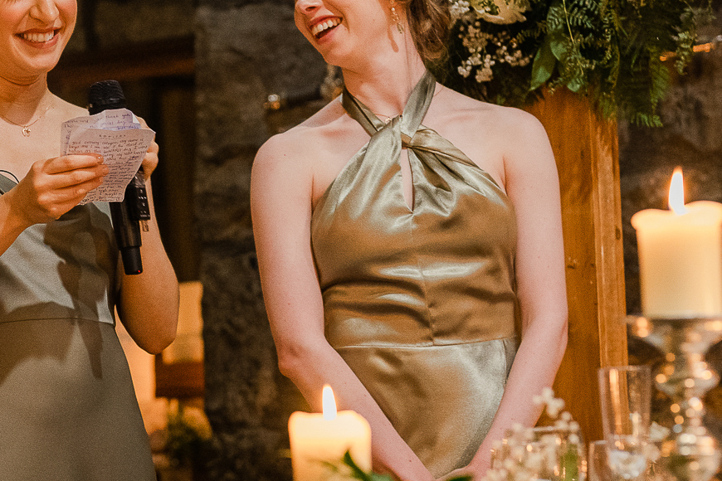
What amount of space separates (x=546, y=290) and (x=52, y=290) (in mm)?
778

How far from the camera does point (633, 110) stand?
8.51ft

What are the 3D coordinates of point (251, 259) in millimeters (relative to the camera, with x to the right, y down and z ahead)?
(-269, 48, 3552)

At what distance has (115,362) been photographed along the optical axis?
7.21 ft

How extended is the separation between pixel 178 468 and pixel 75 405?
2.09 metres

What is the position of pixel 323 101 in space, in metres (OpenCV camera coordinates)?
(-0.09, -0.33, 3.47)

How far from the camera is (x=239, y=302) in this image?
357 centimetres

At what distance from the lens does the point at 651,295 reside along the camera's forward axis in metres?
1.29

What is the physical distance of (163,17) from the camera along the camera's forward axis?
4.92m

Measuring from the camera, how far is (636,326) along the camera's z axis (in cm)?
127

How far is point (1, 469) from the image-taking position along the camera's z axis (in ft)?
6.76

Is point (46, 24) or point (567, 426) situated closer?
point (567, 426)

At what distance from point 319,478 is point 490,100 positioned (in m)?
1.56

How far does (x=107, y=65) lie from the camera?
5.19 m

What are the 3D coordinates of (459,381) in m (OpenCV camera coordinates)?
(0.15, 0.22, 2.30)

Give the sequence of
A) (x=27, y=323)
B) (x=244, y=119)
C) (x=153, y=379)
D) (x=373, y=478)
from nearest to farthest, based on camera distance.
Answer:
(x=373, y=478) < (x=27, y=323) < (x=244, y=119) < (x=153, y=379)

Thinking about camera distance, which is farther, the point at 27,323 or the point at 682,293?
the point at 27,323

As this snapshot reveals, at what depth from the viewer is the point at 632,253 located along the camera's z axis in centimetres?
338

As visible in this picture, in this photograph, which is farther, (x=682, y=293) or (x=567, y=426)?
(x=567, y=426)

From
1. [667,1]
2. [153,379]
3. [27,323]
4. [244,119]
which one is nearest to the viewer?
[27,323]

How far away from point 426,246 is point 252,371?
1.31 meters

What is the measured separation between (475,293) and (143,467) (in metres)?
0.59

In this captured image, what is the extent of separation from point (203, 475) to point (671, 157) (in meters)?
1.67
